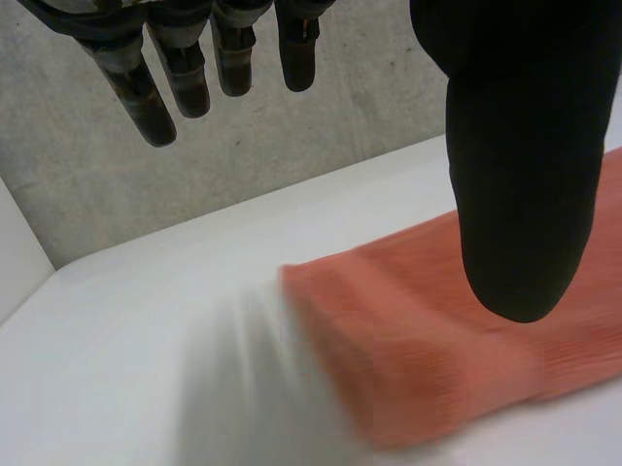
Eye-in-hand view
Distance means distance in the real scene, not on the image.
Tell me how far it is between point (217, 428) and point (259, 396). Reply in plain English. They're about 0.031 m apart.
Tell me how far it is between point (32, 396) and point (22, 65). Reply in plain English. They're about 0.493 m apart.
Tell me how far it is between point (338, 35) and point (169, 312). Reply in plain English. They're about 0.534 m apart.
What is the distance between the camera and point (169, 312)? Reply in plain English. About 0.373 m.
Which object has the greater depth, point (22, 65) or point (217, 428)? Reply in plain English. Point (22, 65) is the more distant one.
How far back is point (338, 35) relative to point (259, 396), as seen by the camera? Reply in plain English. About 0.409 m further away.
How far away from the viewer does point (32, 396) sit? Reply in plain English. 0.301 m from the camera.
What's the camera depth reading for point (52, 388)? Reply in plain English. About 0.302 m from the camera.
